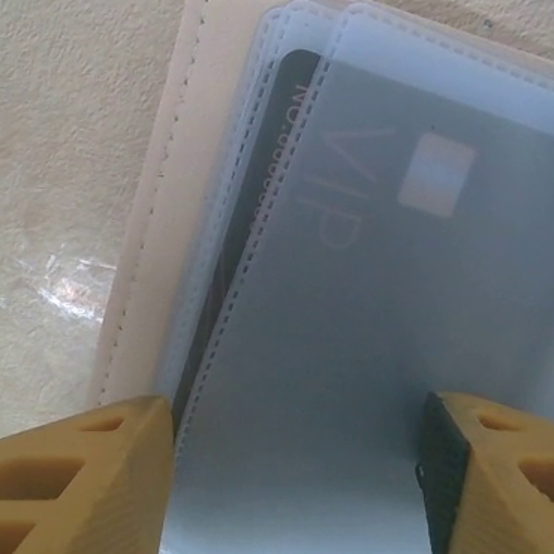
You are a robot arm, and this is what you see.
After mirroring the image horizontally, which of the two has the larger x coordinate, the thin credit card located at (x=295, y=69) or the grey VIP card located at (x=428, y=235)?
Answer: the thin credit card
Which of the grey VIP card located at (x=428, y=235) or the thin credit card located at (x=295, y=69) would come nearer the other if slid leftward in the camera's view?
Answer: the grey VIP card
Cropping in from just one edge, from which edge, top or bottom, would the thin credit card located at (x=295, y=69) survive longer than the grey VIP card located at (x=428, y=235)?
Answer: bottom
